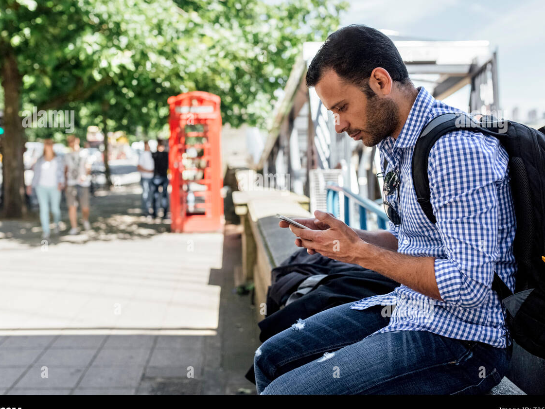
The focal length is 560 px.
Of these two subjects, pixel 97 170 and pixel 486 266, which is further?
pixel 97 170

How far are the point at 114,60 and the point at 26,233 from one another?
4.21 meters

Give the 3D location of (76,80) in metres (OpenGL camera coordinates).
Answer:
(-4.41, 2.79, -12.39)

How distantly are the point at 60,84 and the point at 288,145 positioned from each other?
18.9 ft

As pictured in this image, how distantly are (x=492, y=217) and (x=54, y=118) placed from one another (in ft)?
49.4

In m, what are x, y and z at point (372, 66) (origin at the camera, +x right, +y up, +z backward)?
(0.30, 0.41, -1.66)

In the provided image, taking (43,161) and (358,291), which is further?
(43,161)

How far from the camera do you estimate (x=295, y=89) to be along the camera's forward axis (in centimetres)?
840

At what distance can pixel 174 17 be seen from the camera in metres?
9.34

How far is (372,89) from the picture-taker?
168 cm

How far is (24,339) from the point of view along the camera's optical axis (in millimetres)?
4696

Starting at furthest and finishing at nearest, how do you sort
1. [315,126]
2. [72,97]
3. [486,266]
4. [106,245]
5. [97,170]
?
[97,170], [72,97], [106,245], [315,126], [486,266]

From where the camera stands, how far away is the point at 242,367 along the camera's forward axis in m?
4.18

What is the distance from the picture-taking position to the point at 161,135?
1530 inches

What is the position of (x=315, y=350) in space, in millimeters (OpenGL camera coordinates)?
(141, -484, -1835)

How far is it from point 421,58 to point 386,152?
16.6 feet

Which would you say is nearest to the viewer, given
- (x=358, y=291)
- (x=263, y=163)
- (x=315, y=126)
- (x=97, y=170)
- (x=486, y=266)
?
(x=486, y=266)

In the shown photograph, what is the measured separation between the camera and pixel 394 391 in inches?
61.0

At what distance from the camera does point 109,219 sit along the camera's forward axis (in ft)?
42.4

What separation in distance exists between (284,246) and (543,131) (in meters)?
2.60

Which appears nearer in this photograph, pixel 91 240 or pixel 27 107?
pixel 91 240

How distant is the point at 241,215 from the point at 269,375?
543cm

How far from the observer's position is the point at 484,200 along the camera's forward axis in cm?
143
